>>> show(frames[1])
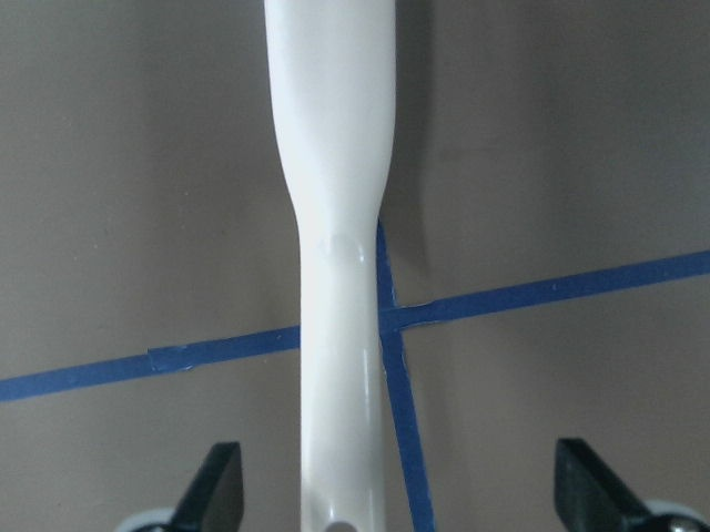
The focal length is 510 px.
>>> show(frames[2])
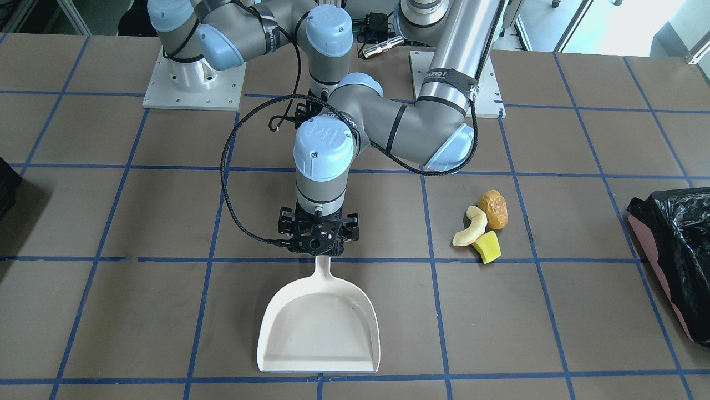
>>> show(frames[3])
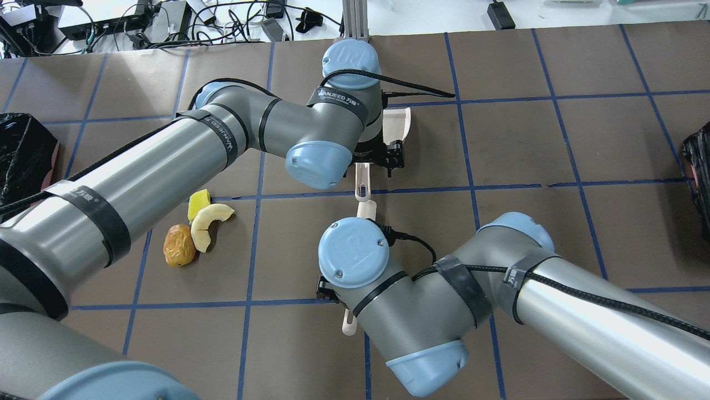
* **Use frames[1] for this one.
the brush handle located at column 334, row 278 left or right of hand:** left
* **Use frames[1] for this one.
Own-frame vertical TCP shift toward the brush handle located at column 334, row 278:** up
